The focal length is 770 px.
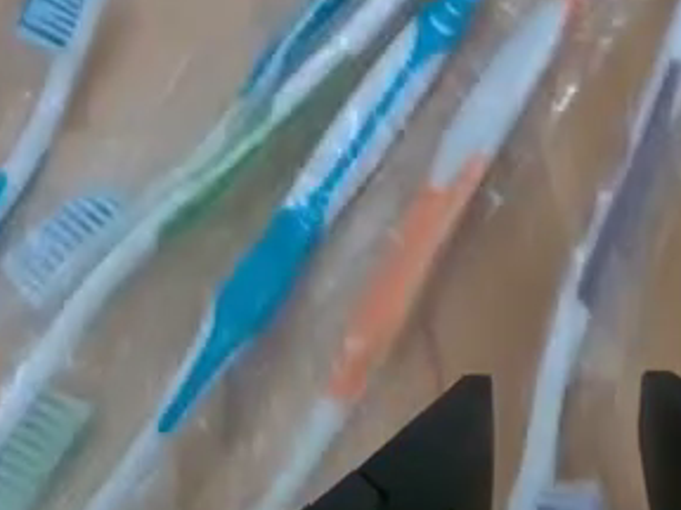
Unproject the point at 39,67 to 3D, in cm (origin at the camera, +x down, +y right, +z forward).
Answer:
(-5.1, -8.0, 22.9)

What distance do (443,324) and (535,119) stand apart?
5.5 centimetres

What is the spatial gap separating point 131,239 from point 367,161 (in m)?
0.055

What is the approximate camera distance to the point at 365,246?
6.66 inches

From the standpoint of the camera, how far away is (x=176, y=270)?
18.2 cm

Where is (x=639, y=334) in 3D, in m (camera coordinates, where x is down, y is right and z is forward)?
(0.016, 0.060, 0.145)

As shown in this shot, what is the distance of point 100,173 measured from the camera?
20.4 centimetres

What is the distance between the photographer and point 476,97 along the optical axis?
180mm

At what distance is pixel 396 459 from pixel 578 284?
90 millimetres

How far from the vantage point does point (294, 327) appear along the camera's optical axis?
0.548 ft

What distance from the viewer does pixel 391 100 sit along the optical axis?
18.5 cm

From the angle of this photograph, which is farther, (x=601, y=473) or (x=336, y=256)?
(x=336, y=256)

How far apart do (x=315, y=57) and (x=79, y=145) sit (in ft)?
0.212

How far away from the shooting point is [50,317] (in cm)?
18.3

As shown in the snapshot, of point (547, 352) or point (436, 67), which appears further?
point (436, 67)

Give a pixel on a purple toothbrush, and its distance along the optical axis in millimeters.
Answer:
(623, 206), 159 millimeters

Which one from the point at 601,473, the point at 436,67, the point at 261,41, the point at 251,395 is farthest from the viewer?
the point at 261,41

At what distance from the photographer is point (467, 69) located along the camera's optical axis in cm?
18.5
